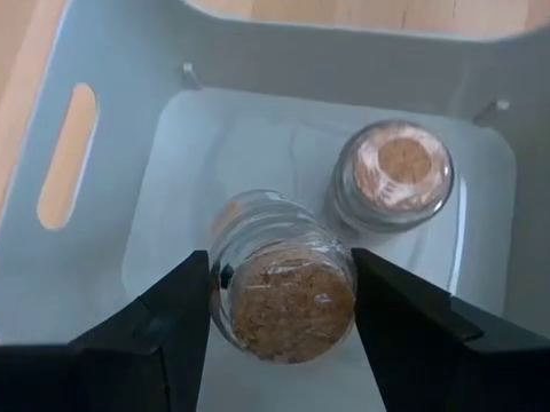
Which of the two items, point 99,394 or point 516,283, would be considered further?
point 516,283

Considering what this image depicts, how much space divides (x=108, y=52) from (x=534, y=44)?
163mm

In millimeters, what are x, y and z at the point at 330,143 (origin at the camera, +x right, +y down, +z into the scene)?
(28, -33, 198)

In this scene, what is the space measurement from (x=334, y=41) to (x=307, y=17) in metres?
0.077

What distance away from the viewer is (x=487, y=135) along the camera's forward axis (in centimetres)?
19.2

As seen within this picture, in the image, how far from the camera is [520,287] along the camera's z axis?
170 millimetres

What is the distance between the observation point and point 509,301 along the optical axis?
17.3 centimetres

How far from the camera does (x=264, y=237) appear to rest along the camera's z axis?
10.1cm

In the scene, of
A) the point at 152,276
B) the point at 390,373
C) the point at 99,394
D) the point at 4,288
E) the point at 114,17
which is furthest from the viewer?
the point at 152,276

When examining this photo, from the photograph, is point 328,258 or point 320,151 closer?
point 328,258

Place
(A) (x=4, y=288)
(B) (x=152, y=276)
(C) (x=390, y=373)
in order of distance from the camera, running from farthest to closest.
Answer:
(B) (x=152, y=276) → (A) (x=4, y=288) → (C) (x=390, y=373)

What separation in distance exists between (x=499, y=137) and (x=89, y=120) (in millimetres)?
224

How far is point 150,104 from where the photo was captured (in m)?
0.191

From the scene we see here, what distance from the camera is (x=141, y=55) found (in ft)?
0.551

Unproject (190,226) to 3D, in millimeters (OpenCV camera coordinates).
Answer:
(-45, 11, 195)

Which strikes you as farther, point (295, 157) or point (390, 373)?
point (295, 157)

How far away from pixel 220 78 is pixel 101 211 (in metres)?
0.091

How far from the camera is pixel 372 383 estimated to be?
0.172 m

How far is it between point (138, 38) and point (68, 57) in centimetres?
3.6

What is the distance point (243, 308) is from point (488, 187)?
0.149 metres

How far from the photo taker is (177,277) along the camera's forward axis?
0.083 meters

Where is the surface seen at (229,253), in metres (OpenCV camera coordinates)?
(-0.012, 0.013, 0.101)

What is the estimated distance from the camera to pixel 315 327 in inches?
3.78
